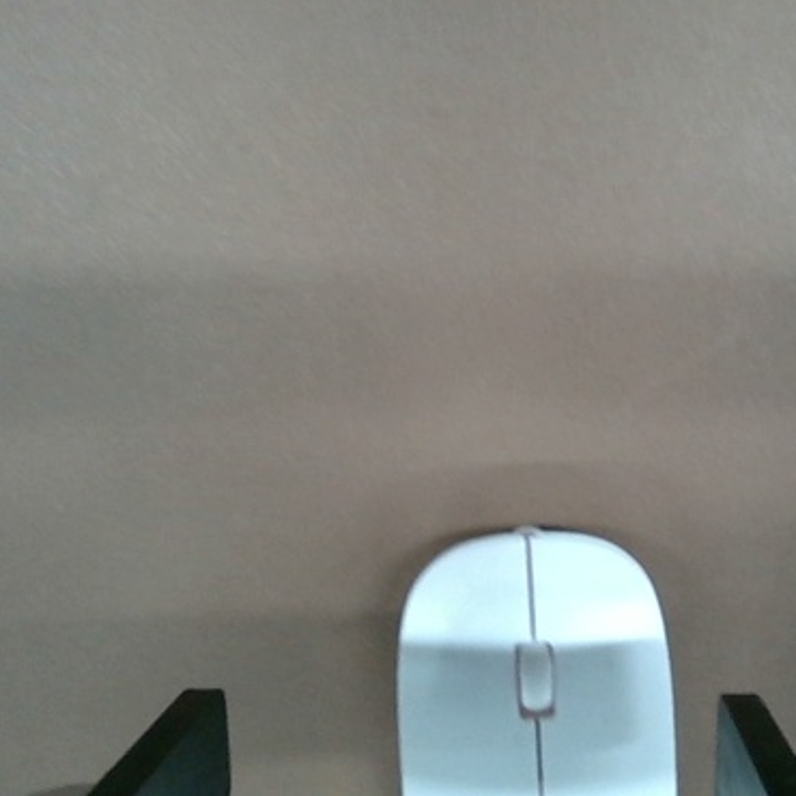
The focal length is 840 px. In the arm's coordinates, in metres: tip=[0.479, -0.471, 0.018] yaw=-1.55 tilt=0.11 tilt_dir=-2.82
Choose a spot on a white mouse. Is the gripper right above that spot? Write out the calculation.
White mouse: at (538, 764)
Going straight down, the gripper lands at: (473, 734)
Error right in the image ≈ 0.013 m
Error up in the image ≈ -0.006 m
Image right, in the arm's axes = (cos(yaw), sin(yaw)) = (cos(-1.55), sin(-1.55)) = (0.021, -1.000)
Image up, in the arm's axes = (-sin(yaw), cos(yaw)) = (1.000, 0.021)
Move = error right * image right + error up * image up = 0.013 * (0.021, -1.000) + (-0.006) * (1.000, 0.021) = (-0.006, -0.013) m
Target = tip + move = (0.479, -0.471) + (-0.006, -0.013) = (0.473, -0.484) m
Distance to move = sqrt((-0.006)^2 + (-0.013)^2) = 0.014 m
Lined up (within 0.02 m)? 0.014 < 0.02, so yes
